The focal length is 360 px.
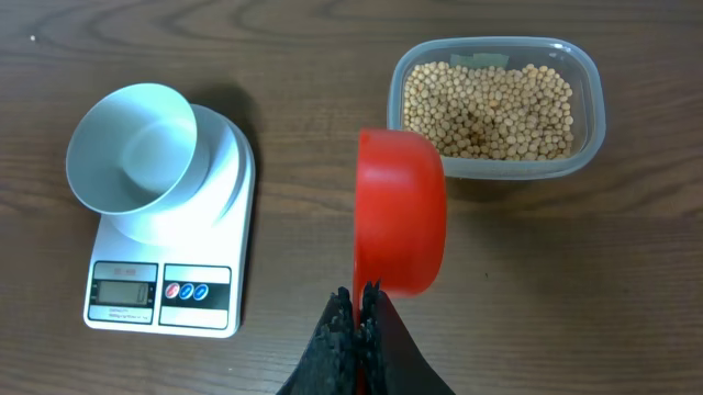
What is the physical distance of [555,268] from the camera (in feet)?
0.999

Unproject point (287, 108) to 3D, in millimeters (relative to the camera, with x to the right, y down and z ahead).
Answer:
(-66, -95, 385)

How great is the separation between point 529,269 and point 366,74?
0.251m

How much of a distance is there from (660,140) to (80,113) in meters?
0.616

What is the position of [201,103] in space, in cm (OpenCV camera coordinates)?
(-16.6, -10.5, 40.3)

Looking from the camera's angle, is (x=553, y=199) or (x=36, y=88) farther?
(x=36, y=88)

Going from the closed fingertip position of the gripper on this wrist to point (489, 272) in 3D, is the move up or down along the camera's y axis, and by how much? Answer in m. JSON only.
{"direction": "down", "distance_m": 0.032}

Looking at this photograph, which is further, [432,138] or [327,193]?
[327,193]

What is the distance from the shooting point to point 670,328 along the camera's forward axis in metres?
0.281

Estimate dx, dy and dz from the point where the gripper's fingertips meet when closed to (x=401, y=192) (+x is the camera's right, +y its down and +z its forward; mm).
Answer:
(17, -36, 16)

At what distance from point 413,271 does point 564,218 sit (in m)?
0.264

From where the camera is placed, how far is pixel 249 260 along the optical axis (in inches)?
13.50

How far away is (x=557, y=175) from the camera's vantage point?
26.0cm

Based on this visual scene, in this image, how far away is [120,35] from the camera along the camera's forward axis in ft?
1.475

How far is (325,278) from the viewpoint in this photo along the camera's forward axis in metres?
0.329

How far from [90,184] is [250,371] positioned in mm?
216

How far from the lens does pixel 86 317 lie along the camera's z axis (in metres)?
0.333

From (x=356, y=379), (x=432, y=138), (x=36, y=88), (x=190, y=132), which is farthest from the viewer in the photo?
(x=36, y=88)

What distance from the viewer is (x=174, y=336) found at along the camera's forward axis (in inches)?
13.06

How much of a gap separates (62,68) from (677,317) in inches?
27.38

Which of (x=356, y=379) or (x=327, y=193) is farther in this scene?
(x=327, y=193)

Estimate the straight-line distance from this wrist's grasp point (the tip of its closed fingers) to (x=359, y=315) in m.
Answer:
0.011

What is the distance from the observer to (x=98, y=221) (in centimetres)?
37.8

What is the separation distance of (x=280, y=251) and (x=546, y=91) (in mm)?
274

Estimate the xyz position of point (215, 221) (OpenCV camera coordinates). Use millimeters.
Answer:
(-122, 23, 329)

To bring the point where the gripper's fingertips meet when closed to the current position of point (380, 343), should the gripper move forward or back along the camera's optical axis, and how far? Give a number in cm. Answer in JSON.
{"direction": "back", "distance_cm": 2.7}

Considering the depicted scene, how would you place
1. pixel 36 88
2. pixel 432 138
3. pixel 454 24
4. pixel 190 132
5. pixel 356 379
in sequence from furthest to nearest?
pixel 36 88
pixel 454 24
pixel 190 132
pixel 432 138
pixel 356 379
